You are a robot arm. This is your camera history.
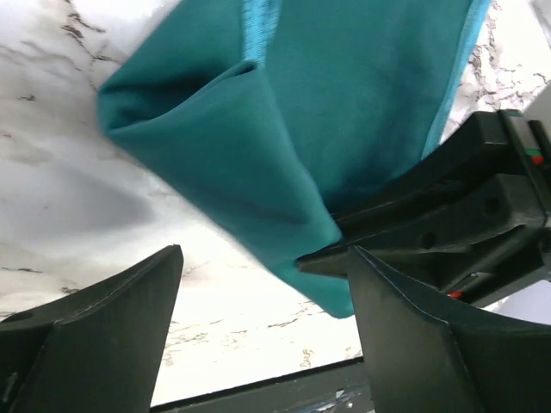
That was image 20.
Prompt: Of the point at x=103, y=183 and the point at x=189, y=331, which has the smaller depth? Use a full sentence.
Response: Of the point at x=103, y=183 and the point at x=189, y=331, the lower depth value goes to the point at x=103, y=183.

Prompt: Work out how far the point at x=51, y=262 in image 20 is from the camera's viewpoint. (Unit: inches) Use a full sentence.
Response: Looking through the camera, the point at x=51, y=262 in image 20 is about 6 inches away.

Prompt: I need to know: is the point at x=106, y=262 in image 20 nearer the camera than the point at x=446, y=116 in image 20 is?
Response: yes

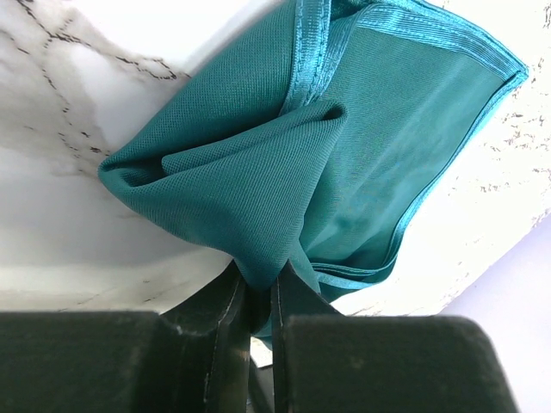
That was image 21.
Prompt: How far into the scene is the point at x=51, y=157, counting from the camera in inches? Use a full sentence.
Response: In this image, the depth of the point at x=51, y=157 is roughly 4 inches.

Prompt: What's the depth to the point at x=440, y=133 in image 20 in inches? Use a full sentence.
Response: The z-distance from the camera to the point at x=440, y=133 in image 20 is 9 inches.

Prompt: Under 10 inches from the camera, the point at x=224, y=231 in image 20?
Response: yes

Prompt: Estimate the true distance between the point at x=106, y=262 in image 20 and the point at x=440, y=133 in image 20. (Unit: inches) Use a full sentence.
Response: The actual distance between the point at x=106, y=262 in image 20 and the point at x=440, y=133 in image 20 is close to 9 inches.

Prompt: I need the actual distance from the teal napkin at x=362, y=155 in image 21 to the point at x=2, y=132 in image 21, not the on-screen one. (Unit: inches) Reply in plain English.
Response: Straight-line distance, the teal napkin at x=362, y=155 in image 21 to the point at x=2, y=132 in image 21: 5 inches.

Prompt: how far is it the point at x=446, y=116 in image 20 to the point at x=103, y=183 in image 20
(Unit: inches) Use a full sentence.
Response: The distance separating the point at x=446, y=116 in image 20 and the point at x=103, y=183 in image 20 is roughly 9 inches.

